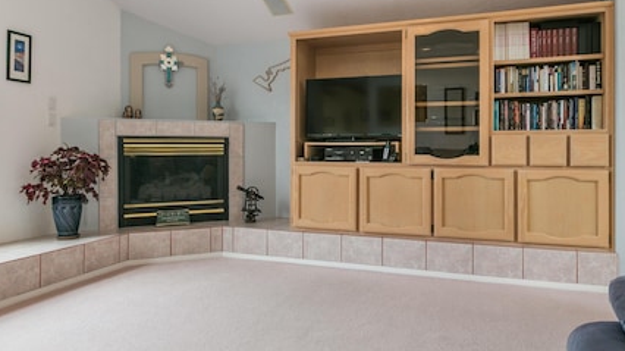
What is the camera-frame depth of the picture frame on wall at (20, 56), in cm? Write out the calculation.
Opposite edges: (19, 31), (18, 82)
True span across the line of sight ≈ 38.0 cm
Apparent span = √((19 - 18)² + (82 - 31)²) = 51 px
Focal length ≈ 460 px
Depth = focal length · true span / apparent span = 460 · 38.0 / 51 = 342.7 cm
